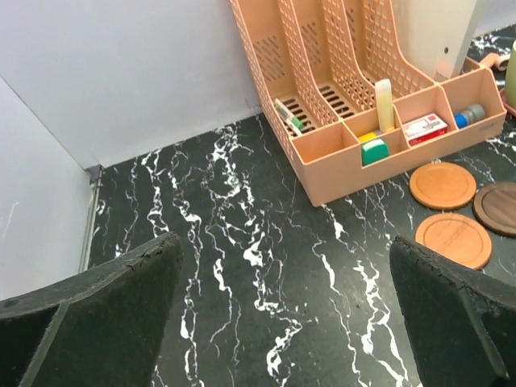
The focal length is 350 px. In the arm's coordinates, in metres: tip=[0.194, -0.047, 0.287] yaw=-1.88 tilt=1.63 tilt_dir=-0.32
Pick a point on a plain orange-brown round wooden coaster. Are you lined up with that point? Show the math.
Plain orange-brown round wooden coaster: at (449, 233)
Where the gripper would land, going straight down: below the picture
Offset right in the picture: about 0.158 m
Offset up in the picture: about 0.181 m
Picture right, in the arm's axes = (cos(yaw), sin(yaw)) = (cos(-1.88), sin(-1.88)) = (-0.304, -0.953)
Picture up, in the arm's axes = (-sin(yaw), cos(yaw)) = (0.953, -0.304)
Move = offset right * picture right + offset up * picture up = 0.158 * (-0.304, -0.953) + 0.181 * (0.953, -0.304) = (0.124, -0.206) m
Goal = tip + move = (0.194, -0.047) + (0.124, -0.206) = (0.318, -0.253) m
Length of the move = sqrt(0.124^2 + (-0.206)^2) = 0.240 m
Lined up (within 0.02 m)? 0.240 >= 0.02, so no
